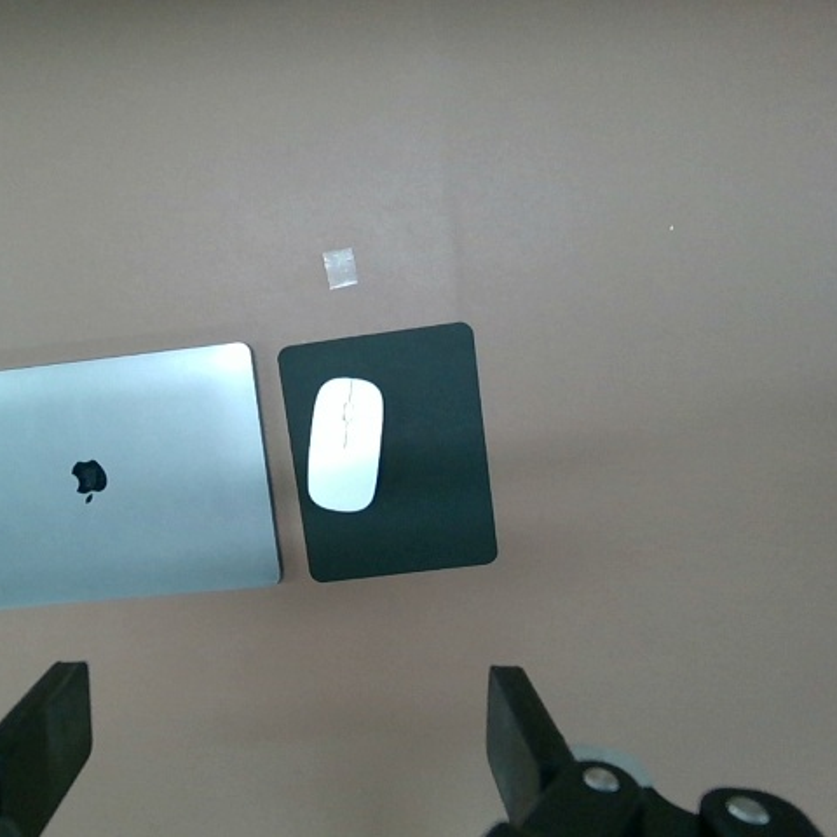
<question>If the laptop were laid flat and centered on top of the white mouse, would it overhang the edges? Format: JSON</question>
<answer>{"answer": "yes"}</answer>
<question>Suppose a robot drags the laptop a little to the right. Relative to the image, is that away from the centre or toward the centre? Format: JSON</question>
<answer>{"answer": "toward the centre"}</answer>
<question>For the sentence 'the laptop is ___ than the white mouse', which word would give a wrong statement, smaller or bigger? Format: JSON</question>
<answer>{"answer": "smaller"}</answer>
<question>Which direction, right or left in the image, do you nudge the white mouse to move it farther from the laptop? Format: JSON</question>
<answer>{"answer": "right"}</answer>
